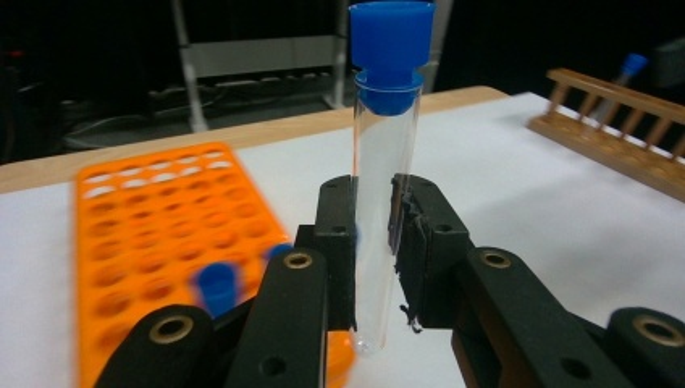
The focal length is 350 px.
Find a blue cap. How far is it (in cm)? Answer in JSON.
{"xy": [635, 60], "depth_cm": 40.3}
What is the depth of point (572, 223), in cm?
35.2
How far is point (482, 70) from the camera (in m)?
1.369
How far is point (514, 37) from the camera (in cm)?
121.1
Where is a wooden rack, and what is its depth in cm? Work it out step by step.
Position in the image: (653, 165)
Endpoints: (604, 164), (636, 92)
Size in the image = sqrt((636 - 604)^2 + (164 - 92)^2) = 79 px
Real size ≈ 9.1 cm
Depth = focal length * real size / size in the image = 350 * 9.1 / 79 = 40.3 cm
